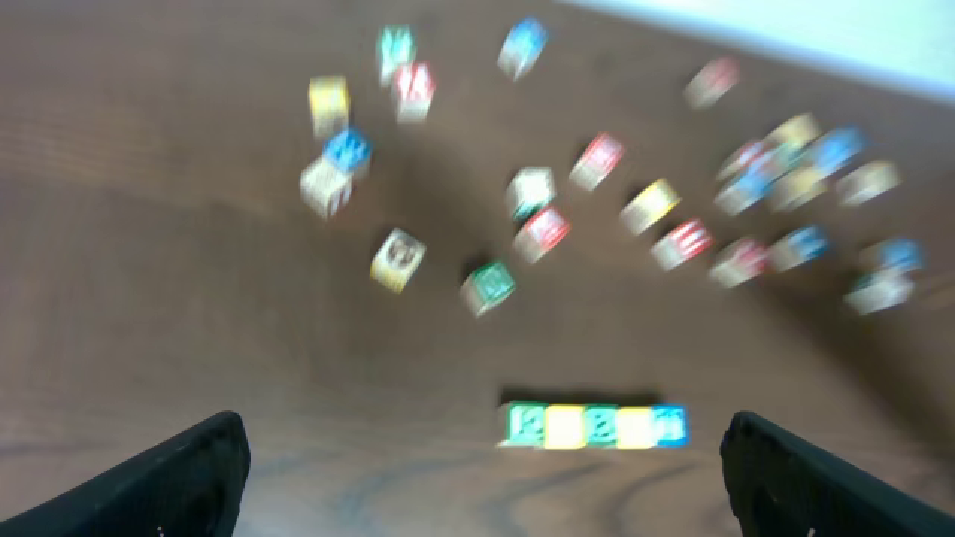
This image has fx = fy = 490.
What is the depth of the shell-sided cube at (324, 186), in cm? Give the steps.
Physical size: about 4.0 cm
Endpoints: (306, 170), (344, 204)
Size in pixels = sqrt((344 - 306)^2 + (204 - 170)^2) = 51 px
Distance from the camera = focal length * physical size / size in pixels = 490 * 4.0 / 51 = 38.4 cm
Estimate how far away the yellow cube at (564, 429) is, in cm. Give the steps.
Physical size: about 3.3 cm
Endpoints: (564, 404), (564, 449)
Size in pixels = 449 - 404 = 45 px
Distance from the camera = focal length * physical size / size in pixels = 490 * 3.3 / 45 = 35.9 cm
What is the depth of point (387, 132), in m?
0.453
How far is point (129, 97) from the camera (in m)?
0.403
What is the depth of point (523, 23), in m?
0.545
